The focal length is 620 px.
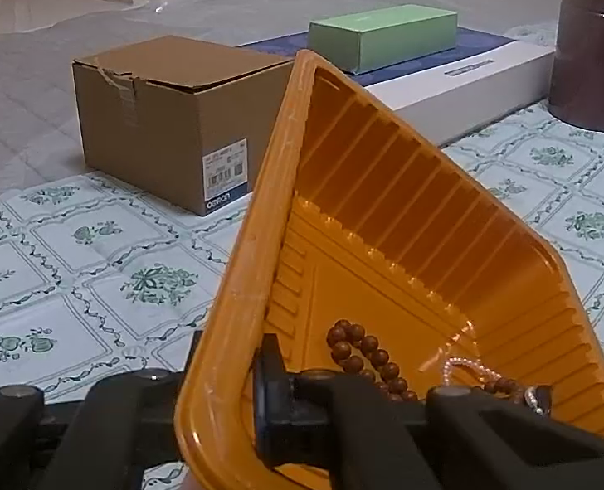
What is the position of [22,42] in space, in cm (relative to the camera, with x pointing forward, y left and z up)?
(97.0, 49.0, 35.5)

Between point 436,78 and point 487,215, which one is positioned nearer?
point 487,215

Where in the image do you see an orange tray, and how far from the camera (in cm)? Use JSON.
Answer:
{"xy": [389, 201], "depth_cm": 34.5}

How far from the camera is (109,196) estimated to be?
49.2cm

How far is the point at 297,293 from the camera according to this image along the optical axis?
0.271 m

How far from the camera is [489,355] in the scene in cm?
34.1

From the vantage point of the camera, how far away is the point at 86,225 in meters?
0.452

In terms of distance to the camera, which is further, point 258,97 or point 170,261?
point 258,97

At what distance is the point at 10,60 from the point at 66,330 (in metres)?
0.706

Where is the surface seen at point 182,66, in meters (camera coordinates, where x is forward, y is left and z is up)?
(0.473, 0.095, 0.142)

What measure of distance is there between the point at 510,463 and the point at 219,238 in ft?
1.253

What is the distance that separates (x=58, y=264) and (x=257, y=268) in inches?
11.95

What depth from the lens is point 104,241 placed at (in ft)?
1.426

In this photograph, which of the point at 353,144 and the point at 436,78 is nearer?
the point at 353,144

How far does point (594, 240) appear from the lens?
44.9 cm

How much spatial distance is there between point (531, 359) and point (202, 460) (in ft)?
0.848

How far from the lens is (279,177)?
7.59 inches

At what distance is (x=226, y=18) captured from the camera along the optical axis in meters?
1.045
